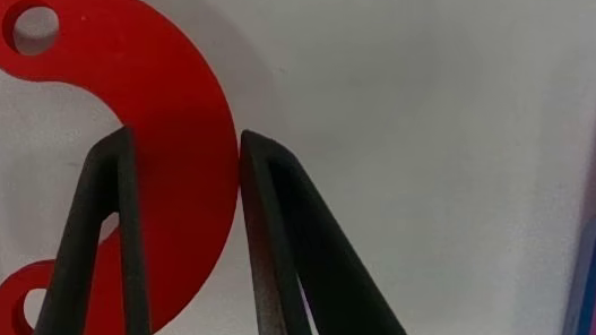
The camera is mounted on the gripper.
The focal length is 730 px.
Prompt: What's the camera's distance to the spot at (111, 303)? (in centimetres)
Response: 13.4

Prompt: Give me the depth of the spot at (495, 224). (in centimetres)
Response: 15.1

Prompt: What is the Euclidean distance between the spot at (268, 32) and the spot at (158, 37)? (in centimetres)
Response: 2.2

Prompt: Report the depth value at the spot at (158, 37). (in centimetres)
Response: 12.7

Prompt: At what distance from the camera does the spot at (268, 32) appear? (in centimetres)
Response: 13.7

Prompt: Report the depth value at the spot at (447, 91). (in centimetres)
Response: 14.5

